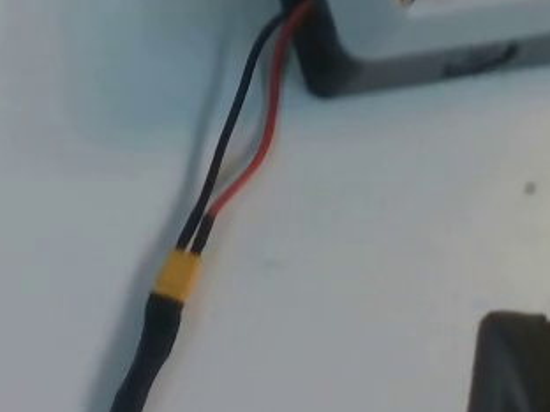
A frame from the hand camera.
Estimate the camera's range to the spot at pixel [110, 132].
approximately 34 centimetres
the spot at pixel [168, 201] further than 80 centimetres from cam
no
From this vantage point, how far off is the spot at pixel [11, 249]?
approximately 32 centimetres
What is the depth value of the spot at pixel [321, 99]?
approximately 36 centimetres
